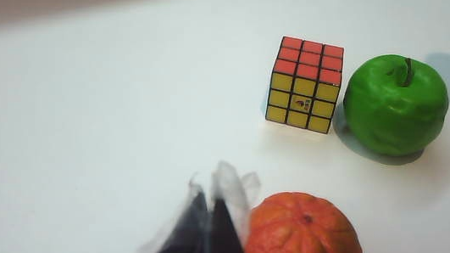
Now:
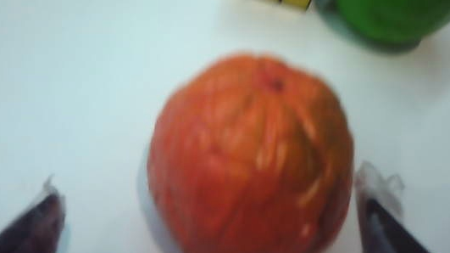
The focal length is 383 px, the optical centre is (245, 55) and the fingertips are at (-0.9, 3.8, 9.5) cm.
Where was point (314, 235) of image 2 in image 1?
out of view
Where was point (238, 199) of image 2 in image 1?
out of view
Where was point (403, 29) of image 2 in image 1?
[398, 146]
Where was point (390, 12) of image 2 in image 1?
[383, 135]
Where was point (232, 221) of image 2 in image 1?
out of view
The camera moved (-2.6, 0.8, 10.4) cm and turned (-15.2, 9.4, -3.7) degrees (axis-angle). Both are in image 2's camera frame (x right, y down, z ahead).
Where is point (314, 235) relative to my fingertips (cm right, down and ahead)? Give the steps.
Match in image 1: out of view, so can't triangulate
Estimated depth ≈ 10.8 cm
Right of the camera = (x - centre x) * depth / focal length = (314 - 245) * 10.8 / 383 = 1.9 cm
Down from the camera = (y - centre y) * depth / focal length = (235 - 55) * 10.8 / 383 = 5.1 cm
Offset = (right, down, depth) - fingertips = (1.9, 5.1, 10.8) - (-0.9, 3.8, 9.5) = (2.8, 1.3, 1.3) cm
Between the fingers? maybe
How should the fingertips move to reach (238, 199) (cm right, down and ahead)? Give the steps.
Match in image 1: out of view, so can't triangulate
Estimated depth ≈ 10.3 cm
Right of the camera = (x - centre x) * depth / focal length = (238 - 245) * 10.3 / 383 = -0.2 cm
Down from the camera = (y - centre y) * depth / focal length = (199 - 55) * 10.3 / 383 = 3.9 cm
Offset = (right, down, depth) - fingertips = (-0.2, 3.9, 10.3) - (-0.9, 3.8, 9.5) = (0.7, 0.1, 0.8) cm
Between the fingers? maybe
